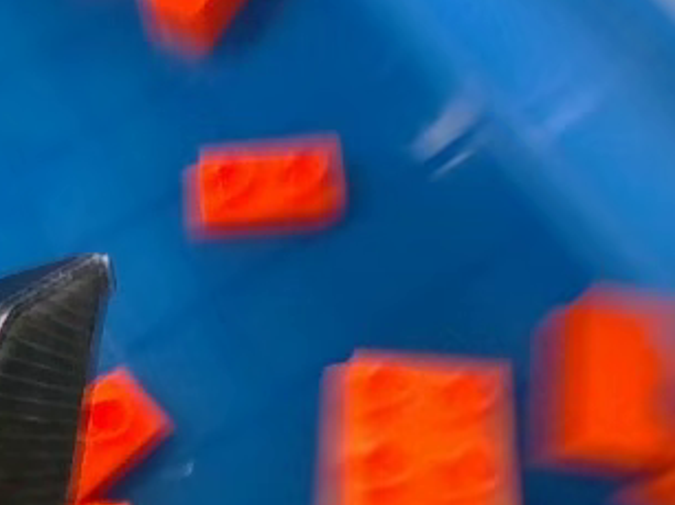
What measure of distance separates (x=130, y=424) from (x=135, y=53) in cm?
9.0

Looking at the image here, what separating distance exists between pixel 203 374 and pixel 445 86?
86 mm

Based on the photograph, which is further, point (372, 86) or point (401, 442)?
point (372, 86)

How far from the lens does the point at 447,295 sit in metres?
0.184

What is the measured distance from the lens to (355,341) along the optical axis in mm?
180

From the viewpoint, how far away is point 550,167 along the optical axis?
0.194 meters

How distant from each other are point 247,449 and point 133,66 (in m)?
0.094

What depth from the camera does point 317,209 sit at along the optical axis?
0.187 m

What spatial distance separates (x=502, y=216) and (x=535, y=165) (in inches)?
0.56

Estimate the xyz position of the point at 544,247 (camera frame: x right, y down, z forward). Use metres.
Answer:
(0.044, -0.001, 0.189)

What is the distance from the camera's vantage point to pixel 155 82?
0.202 m

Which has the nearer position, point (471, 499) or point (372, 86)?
point (471, 499)

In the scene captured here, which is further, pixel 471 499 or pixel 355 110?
pixel 355 110

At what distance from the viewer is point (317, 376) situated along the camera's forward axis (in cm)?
17.7

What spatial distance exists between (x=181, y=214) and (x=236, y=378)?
0.039 m

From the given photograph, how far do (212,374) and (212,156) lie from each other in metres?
0.048

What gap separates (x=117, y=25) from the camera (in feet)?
0.678

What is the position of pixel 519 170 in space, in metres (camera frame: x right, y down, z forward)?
(0.040, -0.018, 0.195)

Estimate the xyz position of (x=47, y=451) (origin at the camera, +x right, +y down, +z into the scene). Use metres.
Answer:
(-0.027, 0.019, 0.081)

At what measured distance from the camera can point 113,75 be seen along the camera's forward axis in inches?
7.96

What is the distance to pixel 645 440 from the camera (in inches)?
6.32
